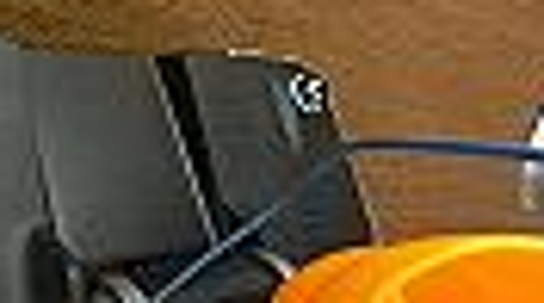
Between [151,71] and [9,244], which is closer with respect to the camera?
[9,244]

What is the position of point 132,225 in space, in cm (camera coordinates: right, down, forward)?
(-13.7, 7.3, 53.9)

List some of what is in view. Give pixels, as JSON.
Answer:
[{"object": "blue cable", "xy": [176, 281]}]

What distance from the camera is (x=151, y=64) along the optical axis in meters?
0.65

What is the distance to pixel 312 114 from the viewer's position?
2.411 ft

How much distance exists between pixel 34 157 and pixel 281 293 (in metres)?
0.34

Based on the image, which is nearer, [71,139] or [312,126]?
[71,139]

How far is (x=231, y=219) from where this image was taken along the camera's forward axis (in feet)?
1.97

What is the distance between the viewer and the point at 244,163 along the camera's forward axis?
63.1 centimetres

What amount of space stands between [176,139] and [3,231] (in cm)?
24.4

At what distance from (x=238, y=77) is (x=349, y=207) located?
0.711ft

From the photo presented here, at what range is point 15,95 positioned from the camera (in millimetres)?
466

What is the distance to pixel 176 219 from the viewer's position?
1.899ft

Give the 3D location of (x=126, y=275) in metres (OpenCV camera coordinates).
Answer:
(-0.110, 0.094, 0.415)

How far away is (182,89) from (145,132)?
0.223 ft

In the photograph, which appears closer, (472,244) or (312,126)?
(472,244)

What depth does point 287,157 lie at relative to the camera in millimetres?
680

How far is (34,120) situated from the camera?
1.695 feet
